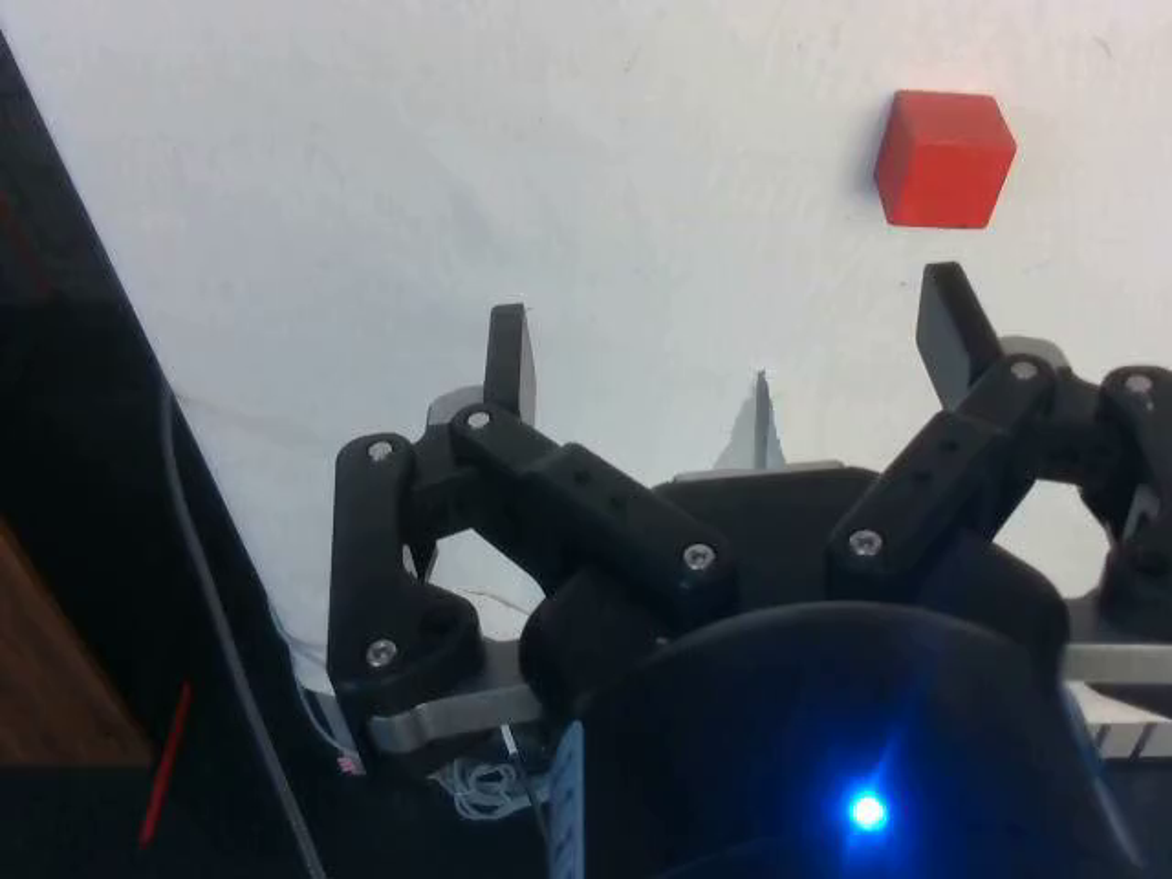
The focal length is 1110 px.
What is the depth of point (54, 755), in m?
1.105
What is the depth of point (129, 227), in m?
0.632
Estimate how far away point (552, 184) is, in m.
0.606
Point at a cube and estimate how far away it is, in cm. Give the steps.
Pixel: (945, 158)
Edges: (877, 156), (1012, 165)
Apparent size = √((1012 − 877)² + (165 − 156)²) = 135 px
Physical size ≈ 7.0 cm
Distance from the camera = focal length × physical size / apparent size = 1110 × 7.0 / 135 = 57.6 cm
